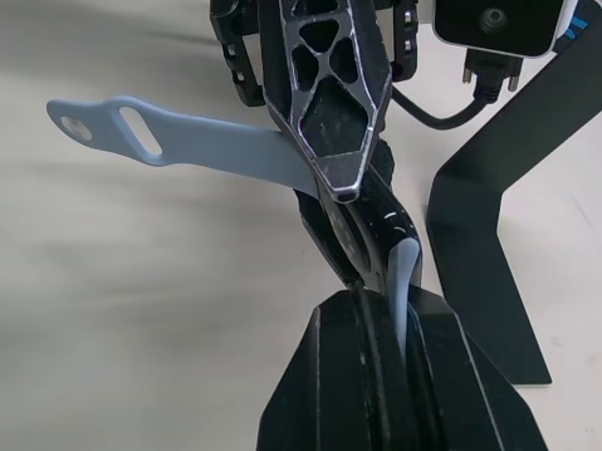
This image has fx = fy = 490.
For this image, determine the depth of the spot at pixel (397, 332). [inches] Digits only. 2.8
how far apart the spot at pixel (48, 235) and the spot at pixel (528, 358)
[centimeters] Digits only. 22.4
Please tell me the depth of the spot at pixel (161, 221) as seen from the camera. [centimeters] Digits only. 20.3
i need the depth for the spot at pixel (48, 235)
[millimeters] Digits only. 180
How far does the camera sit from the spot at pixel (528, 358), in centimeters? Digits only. 24.5
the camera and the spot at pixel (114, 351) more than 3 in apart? Yes.
